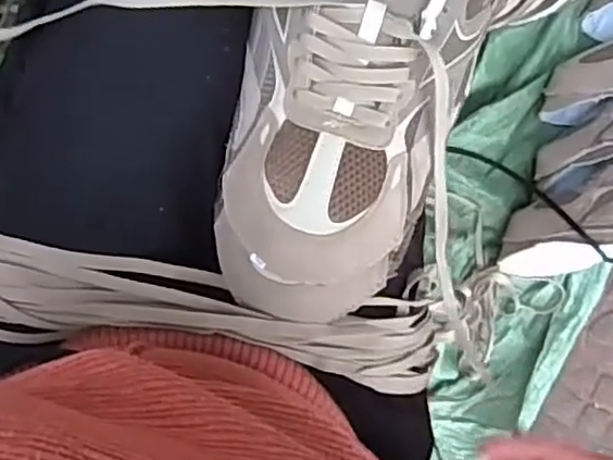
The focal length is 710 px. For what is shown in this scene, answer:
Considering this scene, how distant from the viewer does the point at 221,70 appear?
0.41 m

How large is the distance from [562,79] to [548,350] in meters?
0.31

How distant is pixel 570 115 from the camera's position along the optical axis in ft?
2.71

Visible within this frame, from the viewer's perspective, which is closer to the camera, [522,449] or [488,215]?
[522,449]

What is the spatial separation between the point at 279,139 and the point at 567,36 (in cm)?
52.5

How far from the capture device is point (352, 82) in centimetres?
38.6

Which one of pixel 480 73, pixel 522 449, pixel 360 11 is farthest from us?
pixel 480 73

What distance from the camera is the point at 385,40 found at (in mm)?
383

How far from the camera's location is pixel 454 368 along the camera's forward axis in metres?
0.87

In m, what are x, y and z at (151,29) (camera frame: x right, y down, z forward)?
(-0.087, -0.112, 0.384)

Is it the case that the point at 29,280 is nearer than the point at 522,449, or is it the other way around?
the point at 29,280

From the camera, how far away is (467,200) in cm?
81.3

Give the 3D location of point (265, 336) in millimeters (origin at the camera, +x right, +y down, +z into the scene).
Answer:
(-25, 63, 427)

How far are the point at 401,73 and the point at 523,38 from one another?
1.501 ft

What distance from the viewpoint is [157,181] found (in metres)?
0.41

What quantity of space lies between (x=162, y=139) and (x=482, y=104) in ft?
1.62

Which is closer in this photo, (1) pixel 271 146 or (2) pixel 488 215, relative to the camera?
(1) pixel 271 146

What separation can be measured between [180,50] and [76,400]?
0.20 m

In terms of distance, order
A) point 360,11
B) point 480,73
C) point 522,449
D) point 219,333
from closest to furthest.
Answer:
1. point 360,11
2. point 219,333
3. point 522,449
4. point 480,73

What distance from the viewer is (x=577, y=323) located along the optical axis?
0.87 metres

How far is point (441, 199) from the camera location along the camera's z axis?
17.85 inches

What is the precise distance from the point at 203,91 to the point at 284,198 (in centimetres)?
8.3

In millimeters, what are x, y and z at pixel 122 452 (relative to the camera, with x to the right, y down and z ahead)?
(-64, 77, 245)
